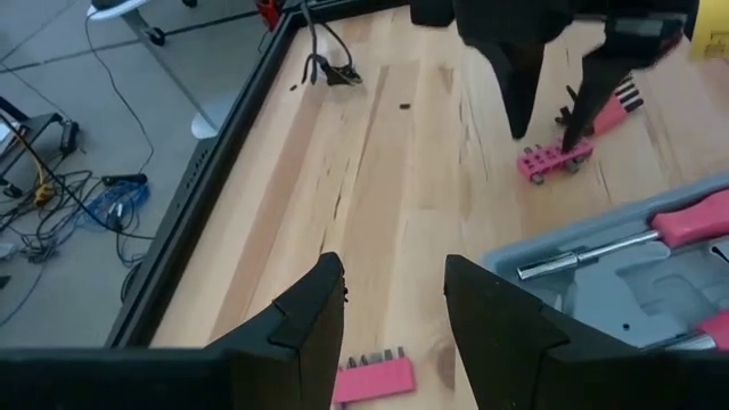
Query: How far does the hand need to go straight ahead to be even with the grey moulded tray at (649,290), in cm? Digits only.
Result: 7.2
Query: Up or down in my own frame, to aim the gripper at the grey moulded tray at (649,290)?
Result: down
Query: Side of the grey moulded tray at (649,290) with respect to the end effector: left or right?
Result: right
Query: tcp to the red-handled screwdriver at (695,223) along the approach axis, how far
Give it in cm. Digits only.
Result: 8.7
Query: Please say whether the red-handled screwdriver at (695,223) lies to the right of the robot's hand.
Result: Yes.
